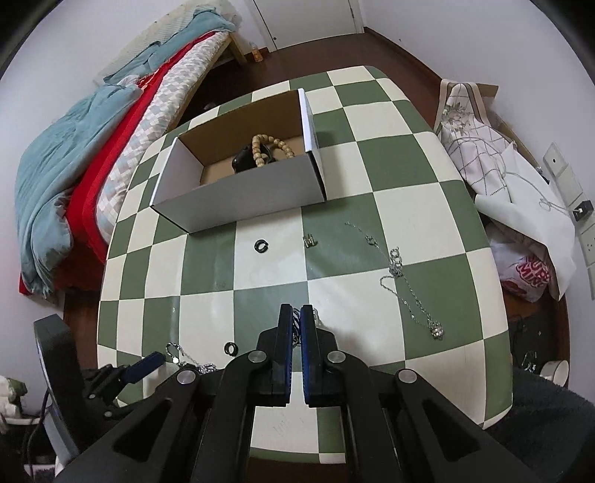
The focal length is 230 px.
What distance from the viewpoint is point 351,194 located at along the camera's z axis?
0.224 metres

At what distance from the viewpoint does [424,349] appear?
0.503 feet

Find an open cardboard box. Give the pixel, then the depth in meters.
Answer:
[238, 201], 0.220 meters

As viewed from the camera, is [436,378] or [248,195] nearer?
[436,378]

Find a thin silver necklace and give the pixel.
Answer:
(405, 286)

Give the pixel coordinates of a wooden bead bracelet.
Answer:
(270,147)

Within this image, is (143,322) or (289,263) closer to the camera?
(289,263)

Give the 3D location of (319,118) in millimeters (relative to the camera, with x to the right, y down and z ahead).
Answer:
(34, -189, 284)

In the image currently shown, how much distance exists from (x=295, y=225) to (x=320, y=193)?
0.041m

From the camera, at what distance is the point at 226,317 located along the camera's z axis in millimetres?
216

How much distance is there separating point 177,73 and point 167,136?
65.4 centimetres

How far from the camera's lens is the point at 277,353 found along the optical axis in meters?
0.077

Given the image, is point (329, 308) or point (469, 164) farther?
point (469, 164)

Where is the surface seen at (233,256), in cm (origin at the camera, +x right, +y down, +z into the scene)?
(-6.6, 0.4, 23.9)

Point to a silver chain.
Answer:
(296, 327)

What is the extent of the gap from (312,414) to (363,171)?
0.244 meters

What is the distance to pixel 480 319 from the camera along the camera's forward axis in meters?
0.144

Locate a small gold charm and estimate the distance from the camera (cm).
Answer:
(311, 242), 21.7 cm

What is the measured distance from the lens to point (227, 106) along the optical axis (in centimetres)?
38.1

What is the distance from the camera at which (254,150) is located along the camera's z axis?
9.48 inches

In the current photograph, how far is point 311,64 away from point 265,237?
5.457ft

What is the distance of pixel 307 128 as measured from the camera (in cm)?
17.8
